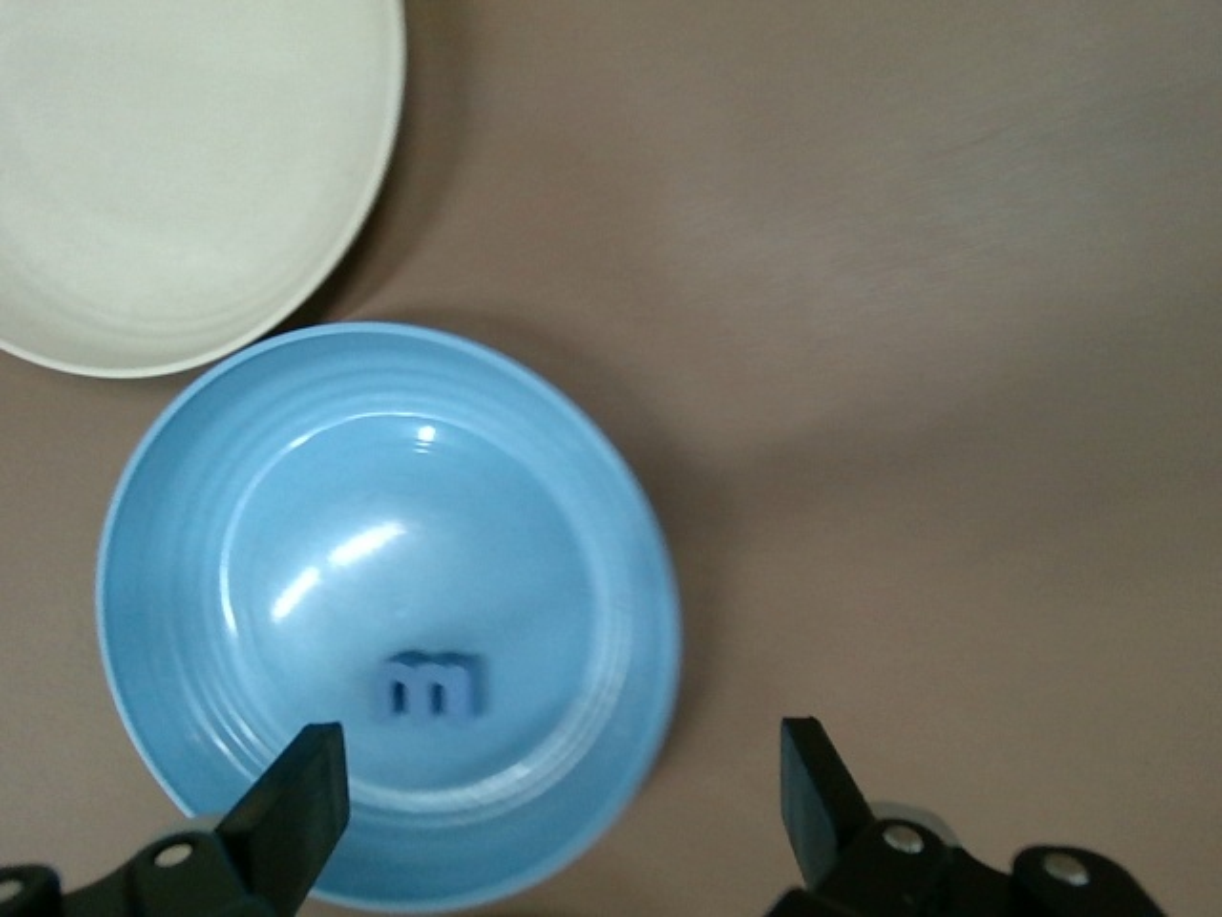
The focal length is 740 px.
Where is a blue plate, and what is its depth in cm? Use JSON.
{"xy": [371, 530], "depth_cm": 25.8}
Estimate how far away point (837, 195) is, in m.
0.23
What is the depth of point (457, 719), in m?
0.26
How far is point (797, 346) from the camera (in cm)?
24.0
